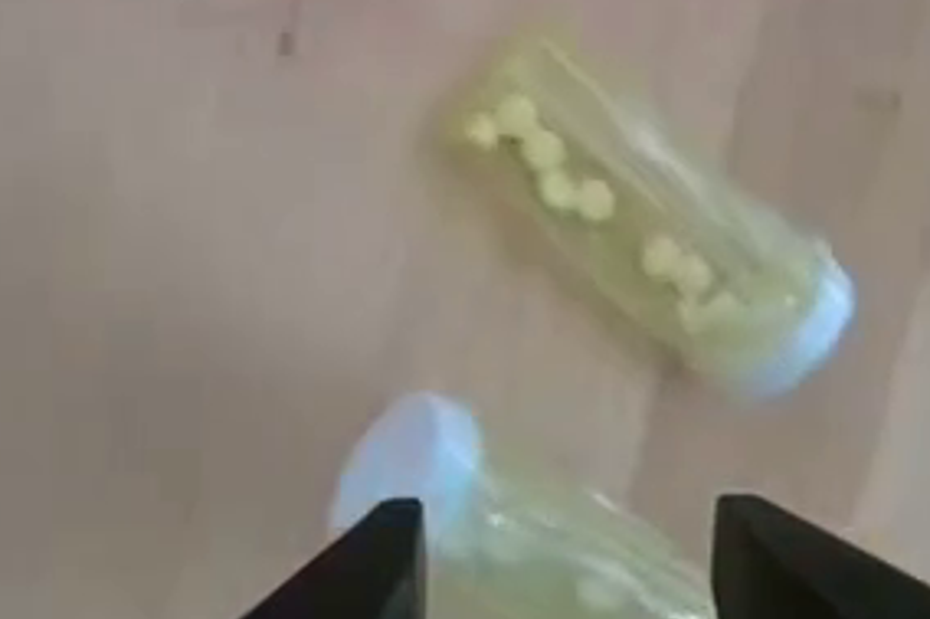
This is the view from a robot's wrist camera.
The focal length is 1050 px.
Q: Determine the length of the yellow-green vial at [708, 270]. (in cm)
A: 6.5 cm
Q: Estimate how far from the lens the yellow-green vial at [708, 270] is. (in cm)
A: 15.6 cm
